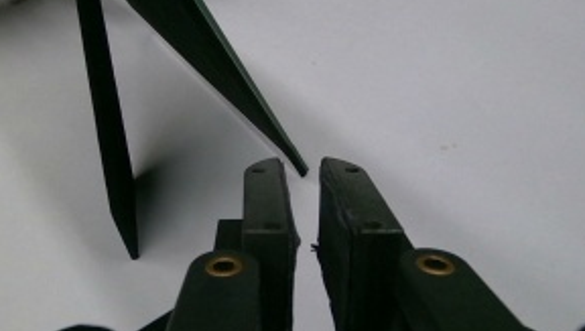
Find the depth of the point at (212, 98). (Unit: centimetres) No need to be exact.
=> 27 cm
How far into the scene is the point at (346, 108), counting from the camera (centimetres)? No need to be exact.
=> 25 cm
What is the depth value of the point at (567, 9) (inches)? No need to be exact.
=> 11 in
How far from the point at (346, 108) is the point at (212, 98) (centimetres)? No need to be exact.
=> 8 cm
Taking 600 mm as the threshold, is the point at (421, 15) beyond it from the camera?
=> No
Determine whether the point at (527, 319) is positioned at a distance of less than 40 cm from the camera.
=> Yes
